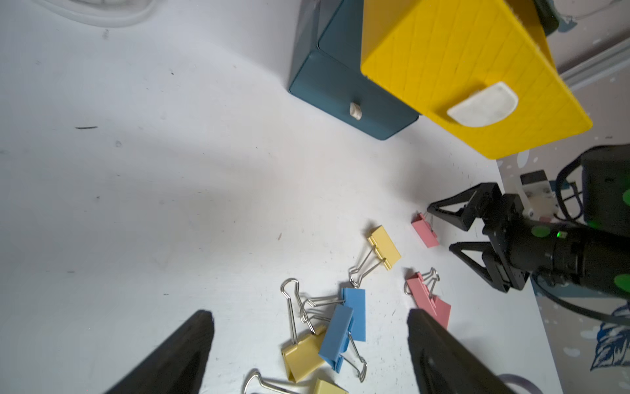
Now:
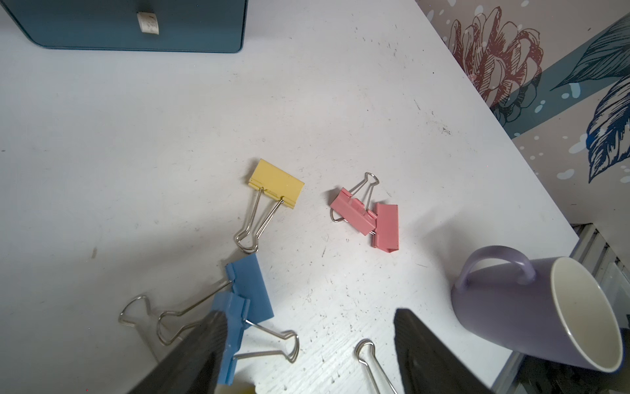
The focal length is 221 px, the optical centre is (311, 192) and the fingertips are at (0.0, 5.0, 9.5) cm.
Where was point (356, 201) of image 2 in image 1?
[424, 287]
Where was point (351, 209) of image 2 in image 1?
[422, 291]
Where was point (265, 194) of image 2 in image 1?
[375, 250]
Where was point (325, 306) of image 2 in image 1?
[385, 353]
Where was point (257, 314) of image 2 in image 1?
[355, 333]
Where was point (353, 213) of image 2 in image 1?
[424, 295]
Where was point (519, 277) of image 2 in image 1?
out of view
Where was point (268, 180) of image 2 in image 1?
[381, 242]
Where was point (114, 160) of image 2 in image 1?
[302, 181]
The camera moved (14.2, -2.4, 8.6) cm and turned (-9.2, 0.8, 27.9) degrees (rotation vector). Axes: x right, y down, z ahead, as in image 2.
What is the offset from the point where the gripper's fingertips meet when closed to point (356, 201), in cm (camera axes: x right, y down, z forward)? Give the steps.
Match in image 1: (424, 287)
Lens distortion: small
Without the rotation = (424, 287) rotated by (9.2, -0.8, -27.9) degrees = (438, 189)
Shift in x = 438 − 356 = 82 px
Pixels from centre = 438 − 311 = 127 px
Depth = (focal length × move right − pixels from centre × move ahead) ÷ shift = (221 × 14.2 − 127 × 8.6) ÷ 82 = (3138.2 − 1092.2) ÷ 82 = 2046 ÷ 82 = 25.0 cm
Right of the camera = (x − centre x) × depth ÷ focal length = (356 − 311) × 25.0 ÷ 221 = 5.1 cm
Down from the camera = (y − centre y) × depth ÷ focal length = (201 − 192) × 25.0 ÷ 221 = 1.0 cm
From the fingertips = (right, down, depth) − fingertips = (5.1, 1.0, 25.0) − (0.0, 5.0, 9.5) = (5.1, -4.0, 15.5) cm
Between the fingers? no
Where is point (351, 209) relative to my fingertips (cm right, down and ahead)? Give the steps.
Match in image 1: (422, 291)
Lens distortion: small
Without the rotation = (422, 291) rotated by (9.2, -0.8, -27.9) degrees = (438, 193)
Shift in x = 438 − 351 = 87 px
Pixels from centre = 438 − 311 = 127 px
Depth = (focal length × move right − pixels from centre × move ahead) ÷ shift = (221 × 14.2 − 127 × 8.6) ÷ 87 = (3138.2 − 1092.2) ÷ 87 = 2046 ÷ 87 = 23.5 cm
Right of the camera = (x − centre x) × depth ÷ focal length = (351 − 311) × 23.5 ÷ 221 = 4.3 cm
Down from the camera = (y − centre y) × depth ÷ focal length = (209 − 192) × 23.5 ÷ 221 = 1.8 cm
From the fingertips = (right, down, depth) − fingertips = (4.3, 1.8, 23.5) − (0.0, 5.0, 9.5) = (4.3, -3.2, 14.0) cm
Between the fingers? no
